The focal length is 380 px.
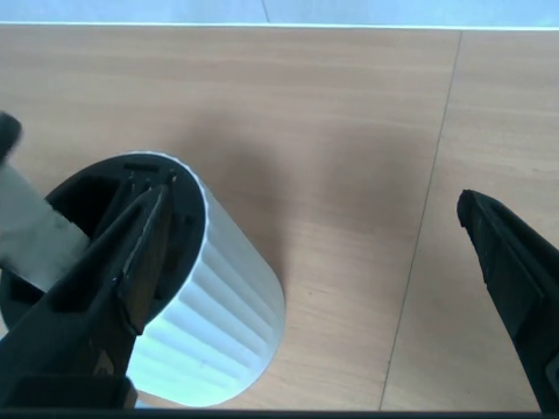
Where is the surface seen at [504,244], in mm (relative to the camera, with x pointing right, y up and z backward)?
(57, -9, -95)

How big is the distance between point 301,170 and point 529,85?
0.32 meters

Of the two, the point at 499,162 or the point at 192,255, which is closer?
the point at 192,255

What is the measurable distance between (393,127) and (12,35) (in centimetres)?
92.8

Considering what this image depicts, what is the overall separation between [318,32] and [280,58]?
0.278 feet

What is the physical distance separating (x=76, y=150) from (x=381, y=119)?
47.5cm

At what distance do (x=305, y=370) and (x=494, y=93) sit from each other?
418 mm

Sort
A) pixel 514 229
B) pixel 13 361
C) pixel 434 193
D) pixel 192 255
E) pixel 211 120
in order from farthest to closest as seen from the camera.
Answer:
pixel 211 120 > pixel 434 193 > pixel 192 255 > pixel 514 229 > pixel 13 361

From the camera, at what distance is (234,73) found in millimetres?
636

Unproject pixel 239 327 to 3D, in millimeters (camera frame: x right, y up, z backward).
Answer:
(-31, -90, -293)

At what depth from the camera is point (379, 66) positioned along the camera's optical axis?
56.5 cm

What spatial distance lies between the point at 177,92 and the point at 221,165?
19.9 cm

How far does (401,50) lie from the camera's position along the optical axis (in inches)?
22.56

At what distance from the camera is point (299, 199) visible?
46.8 centimetres

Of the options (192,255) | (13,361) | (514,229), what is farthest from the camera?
(192,255)

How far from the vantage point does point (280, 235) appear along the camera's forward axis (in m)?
0.45

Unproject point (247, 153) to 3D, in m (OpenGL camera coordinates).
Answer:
(-0.045, 0.078, -0.531)

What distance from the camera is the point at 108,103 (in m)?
0.67

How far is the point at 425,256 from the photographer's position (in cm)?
39.5

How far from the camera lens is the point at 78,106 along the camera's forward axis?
687 mm

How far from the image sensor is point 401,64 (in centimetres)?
55.6

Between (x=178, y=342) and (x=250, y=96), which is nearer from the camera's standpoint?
(x=178, y=342)

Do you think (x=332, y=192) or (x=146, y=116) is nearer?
(x=332, y=192)
